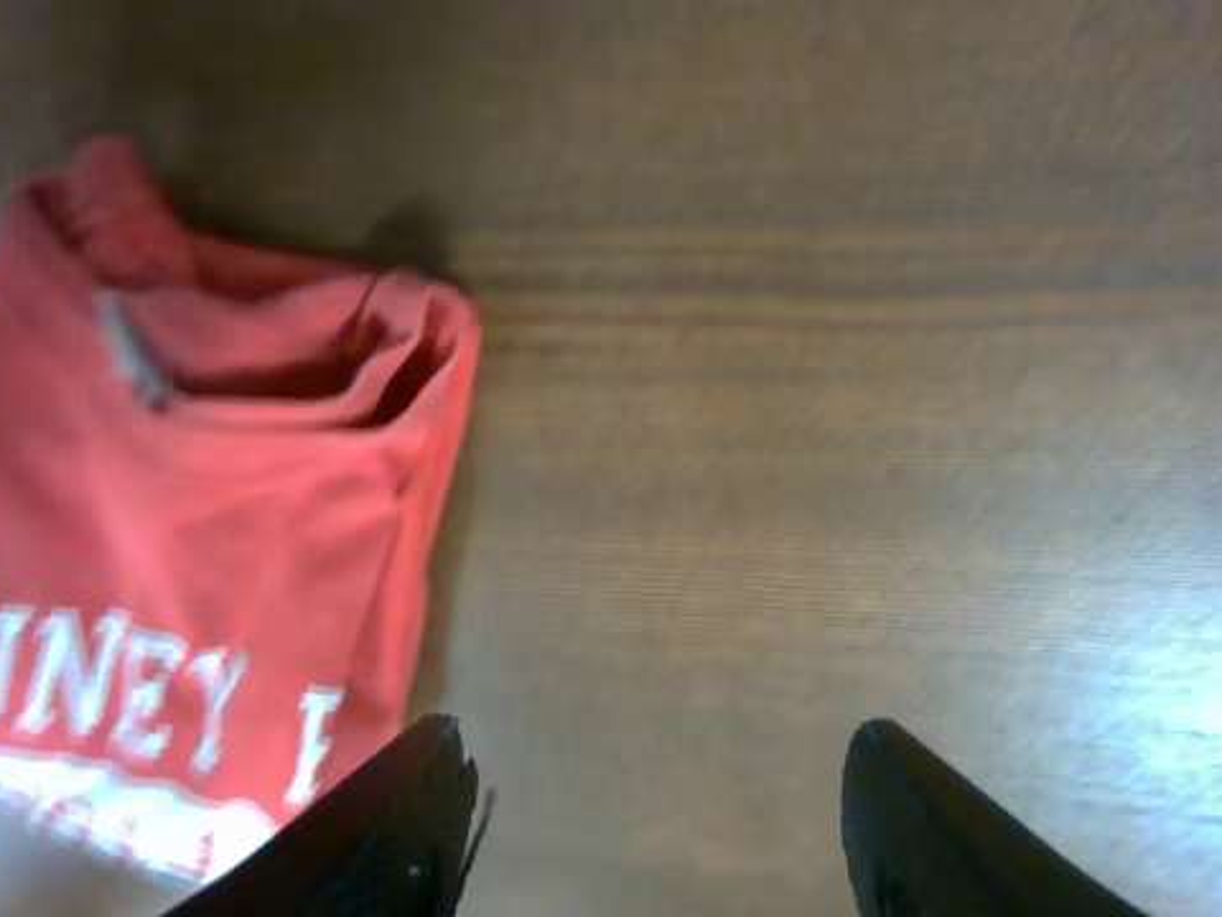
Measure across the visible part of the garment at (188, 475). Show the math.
Actual size ≈ 21.3 cm
Edges: (112, 855), (235, 245)
Size in pixels = √((235 − 112)² + (855 − 245)²) = 622 px
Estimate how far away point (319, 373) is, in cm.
24.8
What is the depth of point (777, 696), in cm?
26.6
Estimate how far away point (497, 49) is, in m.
0.249
